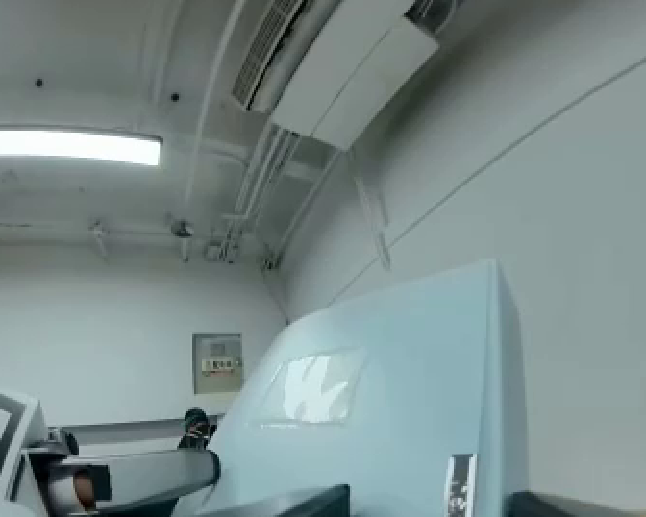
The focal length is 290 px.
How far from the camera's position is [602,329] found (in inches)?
21.76

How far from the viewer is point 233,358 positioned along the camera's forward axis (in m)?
2.63

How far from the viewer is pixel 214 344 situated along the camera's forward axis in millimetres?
2631

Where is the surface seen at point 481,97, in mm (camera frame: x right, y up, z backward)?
(674, 817, -1235)

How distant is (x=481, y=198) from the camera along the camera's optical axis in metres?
1.09

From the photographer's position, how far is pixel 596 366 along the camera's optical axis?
537 mm

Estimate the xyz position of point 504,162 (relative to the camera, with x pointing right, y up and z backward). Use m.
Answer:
(0.677, 0.425, -1.024)

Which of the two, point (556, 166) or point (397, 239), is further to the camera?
point (397, 239)

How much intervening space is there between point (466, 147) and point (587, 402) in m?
1.19

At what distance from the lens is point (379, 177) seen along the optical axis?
1.91m

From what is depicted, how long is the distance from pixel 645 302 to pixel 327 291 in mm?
1928

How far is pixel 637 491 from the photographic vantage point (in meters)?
0.29

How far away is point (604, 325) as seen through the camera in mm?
551

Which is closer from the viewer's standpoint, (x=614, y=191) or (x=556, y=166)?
(x=614, y=191)

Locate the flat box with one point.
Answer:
[387, 489]

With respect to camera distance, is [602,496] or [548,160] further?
[548,160]

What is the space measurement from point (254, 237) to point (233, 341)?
958 millimetres

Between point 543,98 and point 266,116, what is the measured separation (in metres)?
1.78
